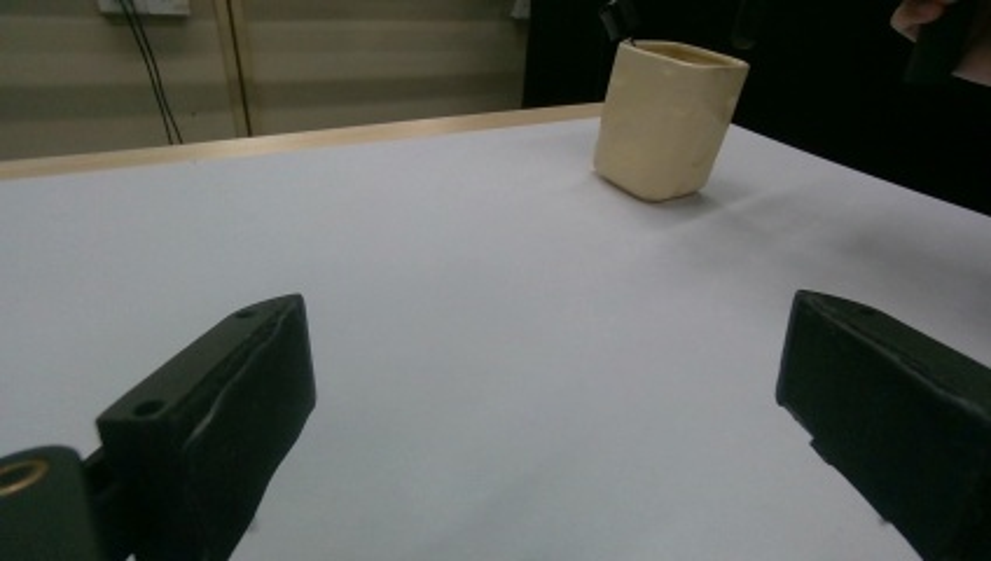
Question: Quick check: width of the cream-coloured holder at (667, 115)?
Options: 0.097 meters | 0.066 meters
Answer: 0.097 meters

